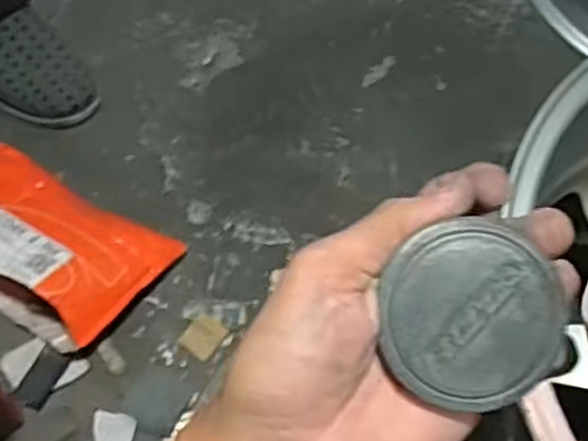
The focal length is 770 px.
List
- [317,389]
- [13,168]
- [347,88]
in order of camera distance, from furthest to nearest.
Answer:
[347,88]
[13,168]
[317,389]

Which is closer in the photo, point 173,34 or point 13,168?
point 13,168

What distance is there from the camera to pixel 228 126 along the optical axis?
911 mm

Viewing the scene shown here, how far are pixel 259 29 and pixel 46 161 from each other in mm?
311

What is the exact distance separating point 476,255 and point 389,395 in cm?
5.8

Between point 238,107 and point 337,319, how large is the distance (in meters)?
0.695

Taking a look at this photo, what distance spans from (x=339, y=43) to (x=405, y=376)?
0.763 m

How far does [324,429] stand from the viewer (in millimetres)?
261

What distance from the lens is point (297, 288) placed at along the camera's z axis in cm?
25.6

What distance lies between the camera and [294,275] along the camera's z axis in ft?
0.848

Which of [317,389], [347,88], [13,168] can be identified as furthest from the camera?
[347,88]

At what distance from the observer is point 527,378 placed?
0.874 ft

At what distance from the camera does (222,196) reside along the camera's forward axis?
872mm

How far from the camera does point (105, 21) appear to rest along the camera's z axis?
97.0cm

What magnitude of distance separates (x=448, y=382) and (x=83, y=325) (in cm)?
54.6

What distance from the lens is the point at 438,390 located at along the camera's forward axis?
264 mm

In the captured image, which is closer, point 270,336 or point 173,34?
point 270,336

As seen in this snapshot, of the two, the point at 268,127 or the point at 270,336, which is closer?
the point at 270,336

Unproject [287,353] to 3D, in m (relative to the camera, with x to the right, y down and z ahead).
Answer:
(-0.002, 0.043, 0.249)

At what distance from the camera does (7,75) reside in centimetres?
88.4

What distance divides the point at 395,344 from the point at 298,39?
0.763 meters

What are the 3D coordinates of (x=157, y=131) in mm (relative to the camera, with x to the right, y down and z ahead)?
(-161, -105, 915)

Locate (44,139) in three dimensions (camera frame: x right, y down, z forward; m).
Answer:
(-0.292, -0.095, 0.910)
